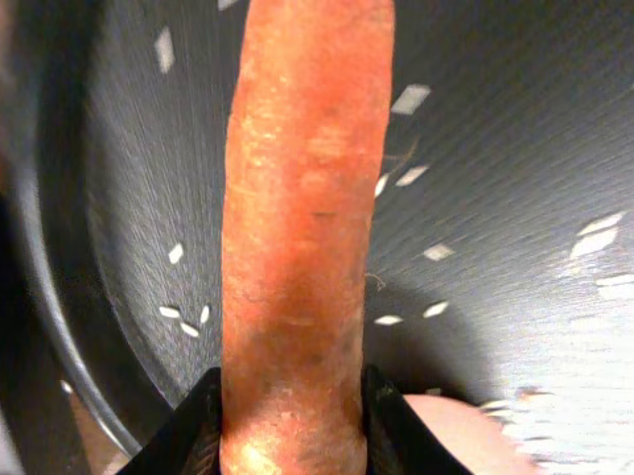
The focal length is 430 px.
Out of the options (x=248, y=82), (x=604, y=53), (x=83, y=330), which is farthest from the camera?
(x=83, y=330)

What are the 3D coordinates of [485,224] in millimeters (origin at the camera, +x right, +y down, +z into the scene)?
(56, -4, 147)

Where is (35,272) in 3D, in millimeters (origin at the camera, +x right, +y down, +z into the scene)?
(-96, 12, 140)

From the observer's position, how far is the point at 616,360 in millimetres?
172

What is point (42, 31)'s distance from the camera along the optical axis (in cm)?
10.8

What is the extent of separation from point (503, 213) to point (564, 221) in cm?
2.1

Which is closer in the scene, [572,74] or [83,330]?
[572,74]

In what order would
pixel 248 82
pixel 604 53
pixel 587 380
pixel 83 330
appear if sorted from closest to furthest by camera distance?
pixel 248 82, pixel 604 53, pixel 83 330, pixel 587 380

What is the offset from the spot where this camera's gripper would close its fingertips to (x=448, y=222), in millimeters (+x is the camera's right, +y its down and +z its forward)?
(49, -39, 51)

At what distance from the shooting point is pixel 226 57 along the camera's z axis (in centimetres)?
12.2

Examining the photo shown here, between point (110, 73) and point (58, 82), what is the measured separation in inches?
0.55

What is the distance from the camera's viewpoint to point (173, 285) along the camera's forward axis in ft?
0.509

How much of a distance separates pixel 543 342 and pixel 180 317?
0.458 ft

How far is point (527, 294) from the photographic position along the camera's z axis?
0.159 m

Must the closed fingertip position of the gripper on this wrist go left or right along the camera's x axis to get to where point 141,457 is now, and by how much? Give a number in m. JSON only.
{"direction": "left", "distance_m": 0.019}

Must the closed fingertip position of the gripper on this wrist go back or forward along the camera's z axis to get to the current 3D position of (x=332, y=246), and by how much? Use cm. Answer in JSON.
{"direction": "back", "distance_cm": 1.9}

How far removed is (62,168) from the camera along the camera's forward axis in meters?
0.128

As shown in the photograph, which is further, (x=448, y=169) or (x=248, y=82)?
(x=448, y=169)

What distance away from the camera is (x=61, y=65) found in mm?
114

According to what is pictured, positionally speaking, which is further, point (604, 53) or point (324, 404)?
point (604, 53)

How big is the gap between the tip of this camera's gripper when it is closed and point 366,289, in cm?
6.8

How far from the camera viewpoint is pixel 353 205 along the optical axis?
0.253 ft

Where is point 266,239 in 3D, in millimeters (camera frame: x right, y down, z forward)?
(-9, 0, 75)

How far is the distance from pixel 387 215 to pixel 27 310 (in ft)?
0.463

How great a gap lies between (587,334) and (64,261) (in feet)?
0.629

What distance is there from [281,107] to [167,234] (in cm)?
9.0

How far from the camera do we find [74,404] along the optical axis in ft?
0.601
